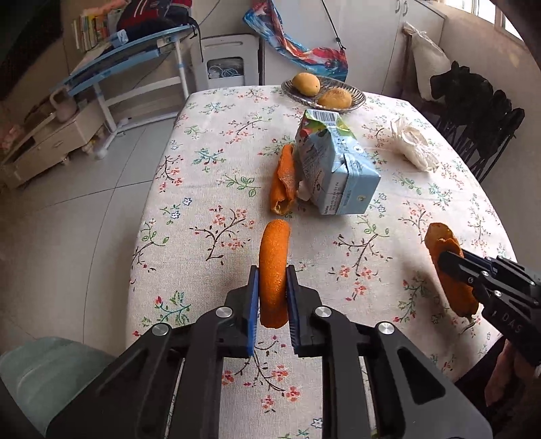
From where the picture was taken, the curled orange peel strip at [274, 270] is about 10.6 centimetres away.
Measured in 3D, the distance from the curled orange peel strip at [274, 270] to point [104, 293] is 74.2 centimetres.
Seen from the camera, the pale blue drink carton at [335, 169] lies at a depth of 13.8 centimetres.
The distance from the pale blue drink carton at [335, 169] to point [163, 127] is 124.2 centimetres.
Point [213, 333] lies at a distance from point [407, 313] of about 15.2 centimetres.
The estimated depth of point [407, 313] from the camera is 12.9 centimetres.
